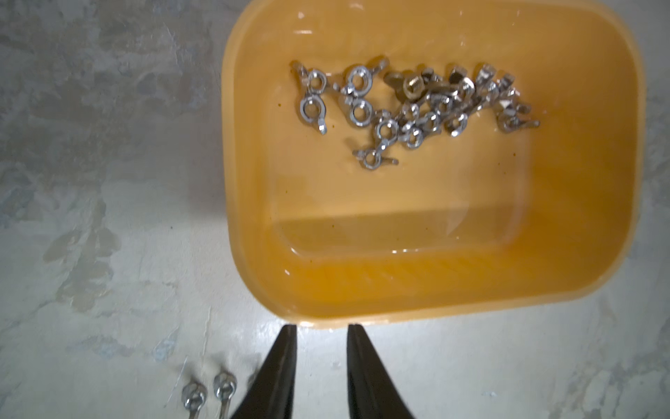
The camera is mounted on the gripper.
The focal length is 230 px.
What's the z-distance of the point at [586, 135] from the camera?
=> It's 16.3 centimeters away.
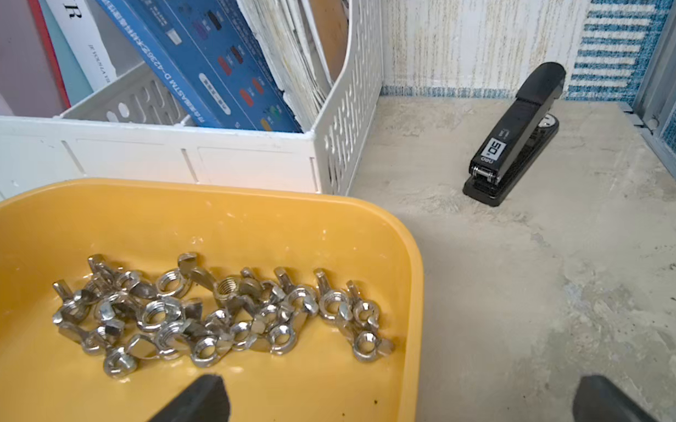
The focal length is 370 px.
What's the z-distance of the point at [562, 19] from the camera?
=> It's 36.8 centimeters away.
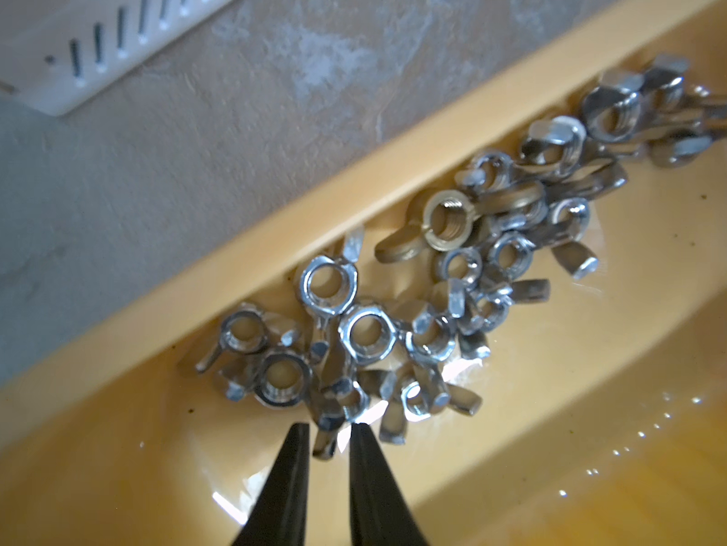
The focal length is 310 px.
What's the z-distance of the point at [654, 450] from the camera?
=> It's 14.2 centimeters away.
